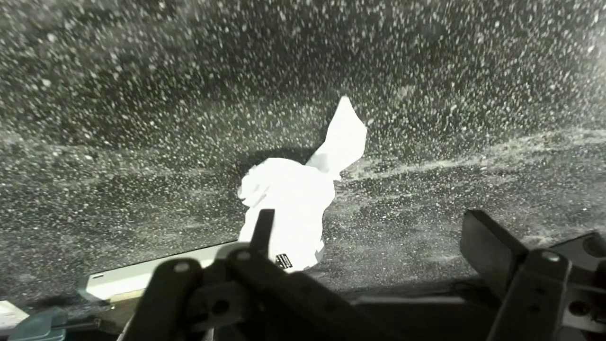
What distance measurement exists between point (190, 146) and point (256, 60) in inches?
4.01

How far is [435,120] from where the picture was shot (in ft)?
1.039

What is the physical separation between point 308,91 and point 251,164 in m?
0.096

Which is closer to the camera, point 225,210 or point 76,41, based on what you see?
point 76,41

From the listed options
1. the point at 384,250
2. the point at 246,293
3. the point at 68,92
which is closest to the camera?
the point at 246,293

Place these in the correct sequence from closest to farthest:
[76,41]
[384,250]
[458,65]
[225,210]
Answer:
[76,41]
[458,65]
[225,210]
[384,250]

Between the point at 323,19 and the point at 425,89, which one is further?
the point at 425,89

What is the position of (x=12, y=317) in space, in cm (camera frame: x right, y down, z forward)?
(-42.9, 21.3, 51.1)

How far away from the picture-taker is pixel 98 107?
261mm

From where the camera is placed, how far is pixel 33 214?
0.344m

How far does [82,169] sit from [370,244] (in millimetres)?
356

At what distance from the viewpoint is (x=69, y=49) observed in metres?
0.225

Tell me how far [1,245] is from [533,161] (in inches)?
23.15

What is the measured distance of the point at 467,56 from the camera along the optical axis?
0.268 metres

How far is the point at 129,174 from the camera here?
320 mm

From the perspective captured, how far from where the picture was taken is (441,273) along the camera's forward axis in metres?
0.606

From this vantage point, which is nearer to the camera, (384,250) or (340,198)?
(340,198)

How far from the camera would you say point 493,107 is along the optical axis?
0.314 meters

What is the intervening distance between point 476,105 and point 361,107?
4.18 inches

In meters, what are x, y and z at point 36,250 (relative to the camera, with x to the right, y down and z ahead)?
(-0.302, 0.088, 0.392)

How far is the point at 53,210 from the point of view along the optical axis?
1.126 feet

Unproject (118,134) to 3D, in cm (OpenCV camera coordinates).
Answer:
(-15.2, -3.1, 28.3)

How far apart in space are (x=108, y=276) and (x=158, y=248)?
0.275ft
